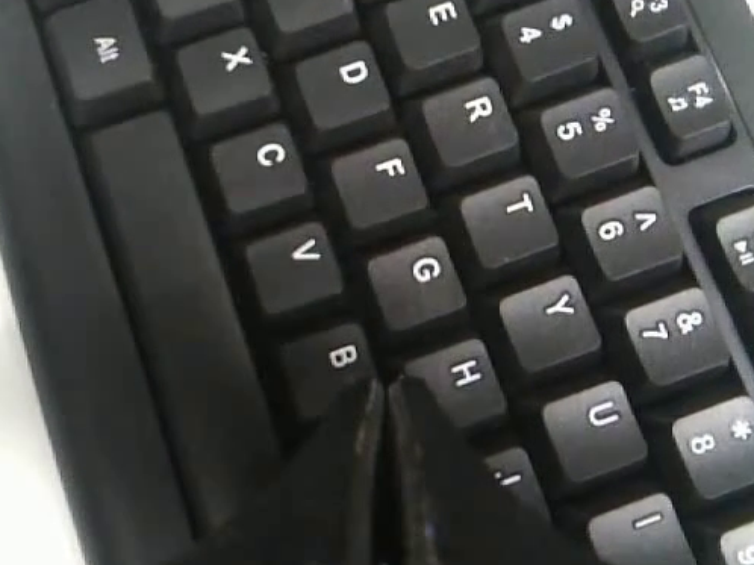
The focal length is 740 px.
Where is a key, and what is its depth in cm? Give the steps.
Position in the image: (102, 65)
Endpoints: (82, 4), (120, 116)
Span in the image = √((120 - 82)² + (116 - 4)²) = 118 px
Actual span ≈ 2.2 cm
Distance = focal length × actual span / span in the image = 740 × 2.2 / 118 = 13.8 cm
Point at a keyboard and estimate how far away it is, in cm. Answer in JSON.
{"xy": [506, 168], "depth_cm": 13.3}
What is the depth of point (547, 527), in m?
0.073
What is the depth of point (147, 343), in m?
0.128
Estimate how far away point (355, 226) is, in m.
0.129
